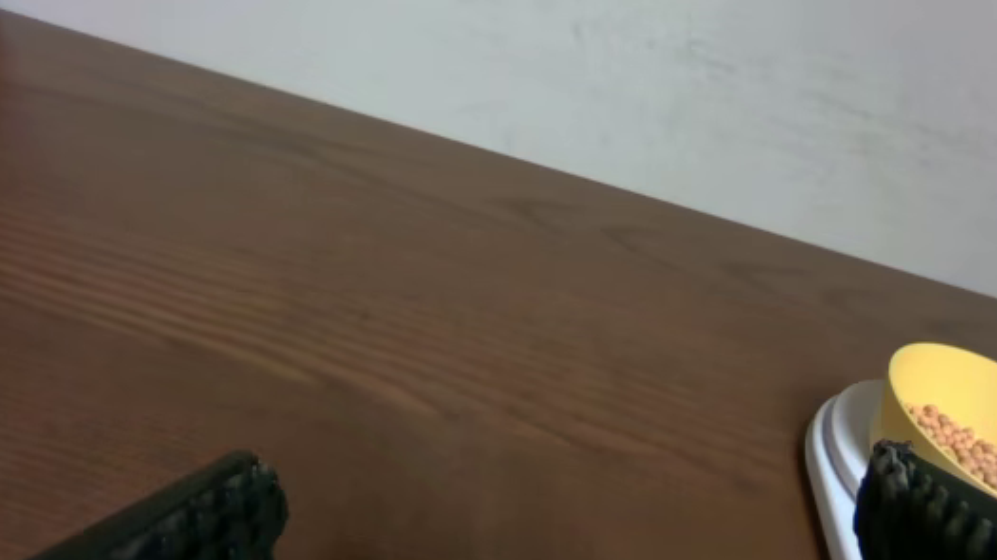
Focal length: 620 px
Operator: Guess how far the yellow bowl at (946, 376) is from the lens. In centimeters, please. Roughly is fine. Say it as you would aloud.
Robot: thirty-five centimetres
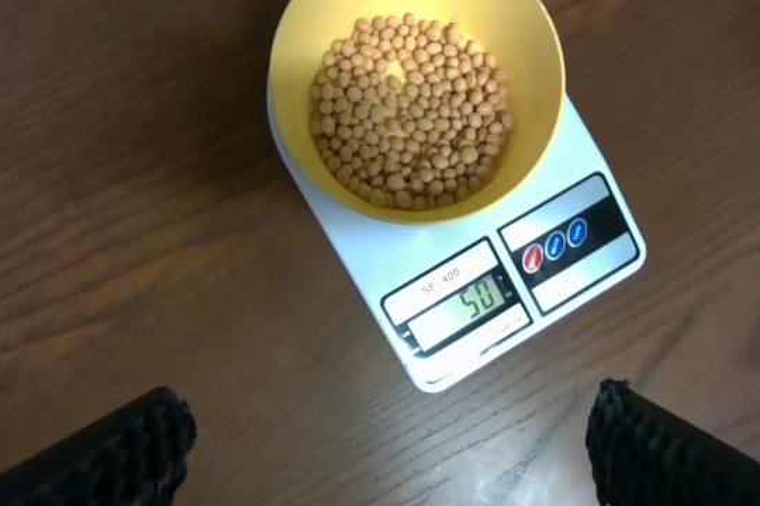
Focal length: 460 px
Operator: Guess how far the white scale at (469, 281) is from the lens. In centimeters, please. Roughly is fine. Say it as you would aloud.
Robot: twenty-four centimetres
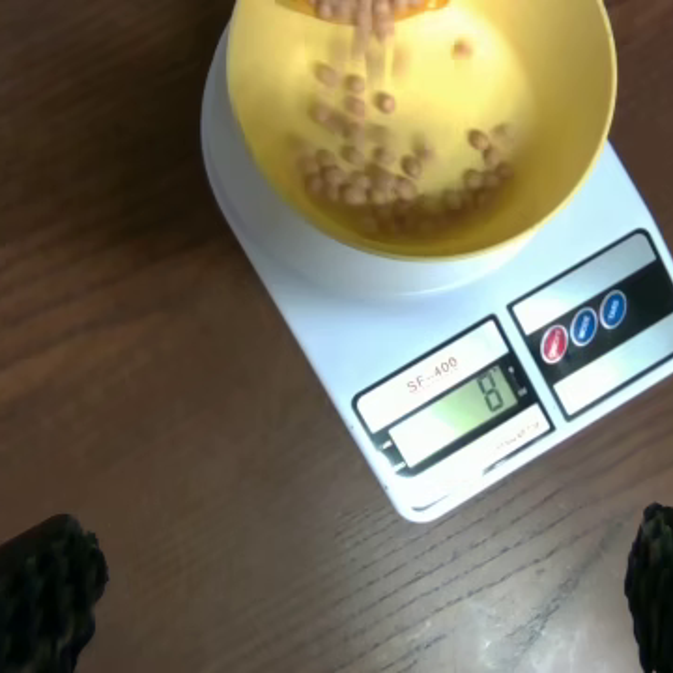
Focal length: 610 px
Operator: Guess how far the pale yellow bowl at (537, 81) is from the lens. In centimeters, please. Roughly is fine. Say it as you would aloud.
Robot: twenty-one centimetres
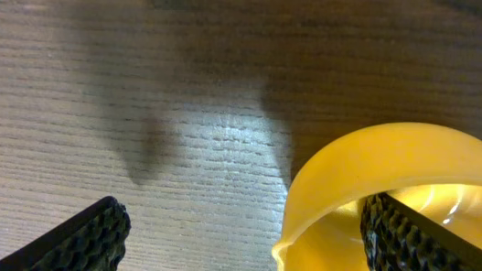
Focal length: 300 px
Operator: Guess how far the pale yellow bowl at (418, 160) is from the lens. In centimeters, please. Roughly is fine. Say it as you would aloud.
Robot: seven centimetres
